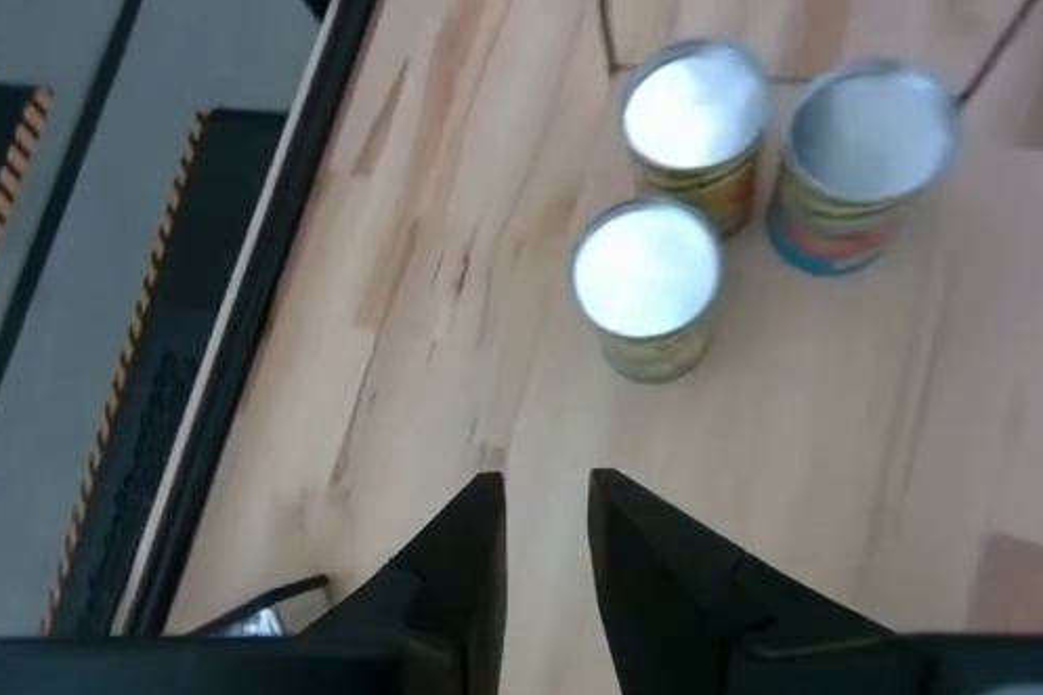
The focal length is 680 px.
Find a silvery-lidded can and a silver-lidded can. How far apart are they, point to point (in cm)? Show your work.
Silvery-lidded can: at (876, 127), depth ~ 29.4 cm
Silver-lidded can: at (647, 269), depth ~ 30.8 cm
Gap in the image plane ~ 11.4 cm
Depth gap = 30.8 - 29.4 = 1.4 cm
Distance = sqrt(gap in the image plane**2 + depth gap**2) = sqrt(11.4**2 + 1.4**2) = 11.5 cm
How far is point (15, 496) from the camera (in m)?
1.686
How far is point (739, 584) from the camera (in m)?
0.067
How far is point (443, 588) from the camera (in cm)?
6.7
